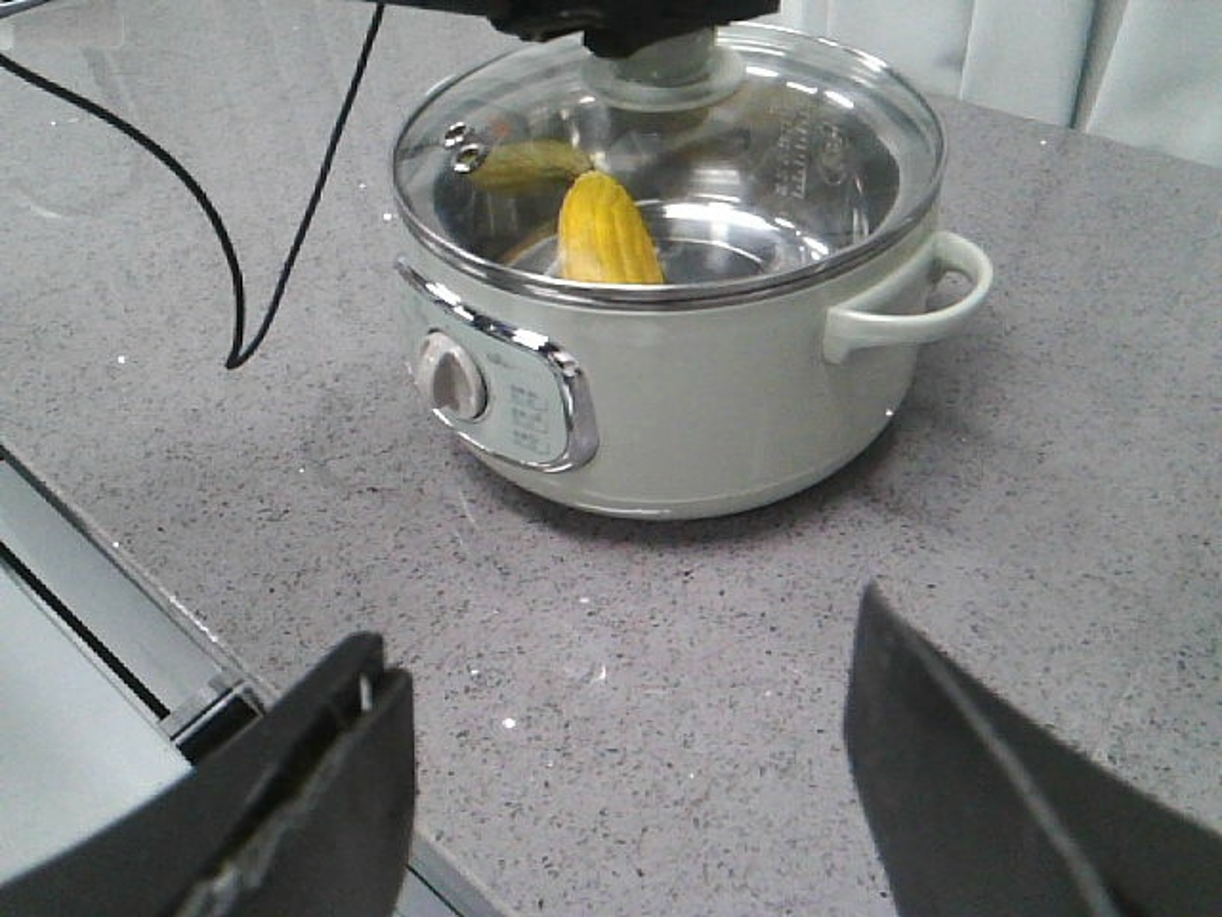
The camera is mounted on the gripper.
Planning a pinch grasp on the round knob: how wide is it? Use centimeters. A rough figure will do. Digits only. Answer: 4
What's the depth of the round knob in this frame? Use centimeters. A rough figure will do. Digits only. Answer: 39
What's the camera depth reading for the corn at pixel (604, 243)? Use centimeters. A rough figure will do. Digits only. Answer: 44
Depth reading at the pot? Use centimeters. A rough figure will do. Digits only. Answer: 47
